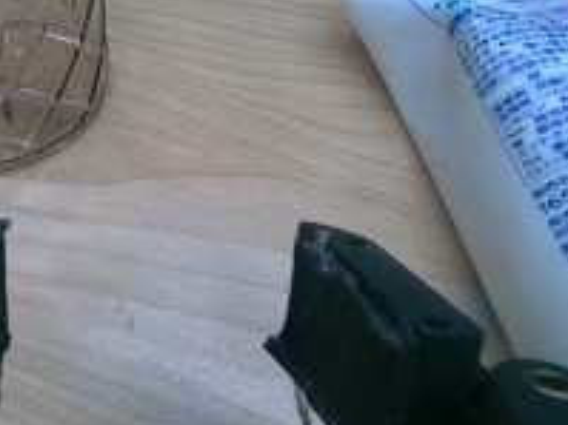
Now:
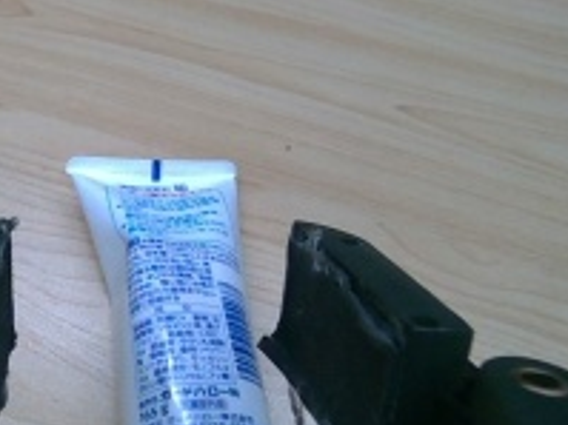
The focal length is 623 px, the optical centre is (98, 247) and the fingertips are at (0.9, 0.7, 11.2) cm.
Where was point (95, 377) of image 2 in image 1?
[397, 209]
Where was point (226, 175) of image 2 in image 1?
out of view
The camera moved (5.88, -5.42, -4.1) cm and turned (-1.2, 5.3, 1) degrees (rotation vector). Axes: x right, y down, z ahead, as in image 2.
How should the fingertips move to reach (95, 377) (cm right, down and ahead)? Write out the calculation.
In image 1: (397, 209)
Lens distortion: small
Corrected for the turn = (397, 209) rotated by (1.2, -5.3, -1) degrees = (329, 193)
Shift in x = 329 - 95 = 234 px
Pixels from centre = 329 - 98 = 231 px
Depth = (focal length * move right - pixels from centre * move ahead) / shift = (623 * 5.88 - 231 * (-4.1)) / 234 = (3663.24 - (-947.1)) / 234 = 4610.34 / 234 = 19.7 cm
Right of the camera = (x - centre x) * depth / focal length = (95 - 98) * 19.7 / 623 = -0.1 cm
Down from the camera = (y - centre y) * depth / focal length = (377 - 247) * 19.7 / 623 = 4.1 cm
From the fingertips = (right, down, depth) - fingertips = (-0.1, 4.1, 19.7) - (0.9, 0.7, 11.2) = (-1.0, 3.4, 8.5) cm
Between the fingers? no
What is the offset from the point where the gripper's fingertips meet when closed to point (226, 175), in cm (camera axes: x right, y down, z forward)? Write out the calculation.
In image 1: out of view, so can't triangulate
Estimated depth ~ 22.2 cm
Right of the camera = (x - centre x) * depth / focal length = (226 - 98) * 22.2 / 623 = 4.6 cm
Down from the camera = (y - centre y) * depth / focal length = (175 - 247) * 22.2 / 623 = -2.6 cm
From the fingertips = (right, down, depth) - fingertips = (4.6, -2.6, 22.2) - (0.9, 0.7, 11.2) = (3.7, -3.3, 11.0) cm
Between the fingers? no
